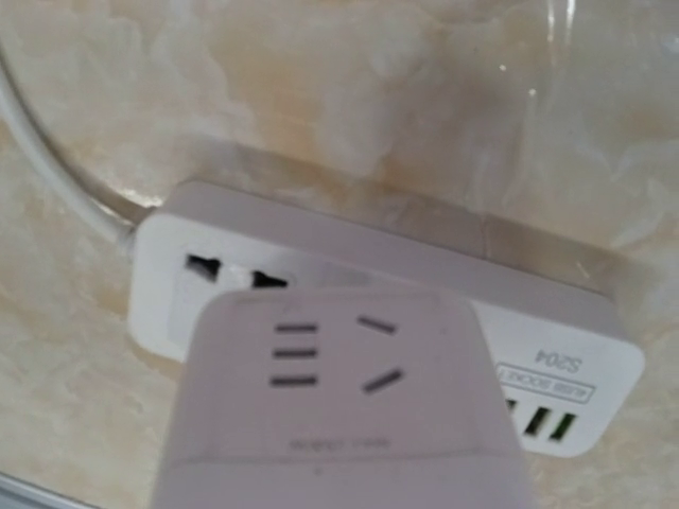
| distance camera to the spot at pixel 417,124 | 6.3 inches |
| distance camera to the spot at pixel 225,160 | 6.6 inches |
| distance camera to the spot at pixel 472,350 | 3.7 inches |
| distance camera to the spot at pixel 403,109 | 6.2 inches |
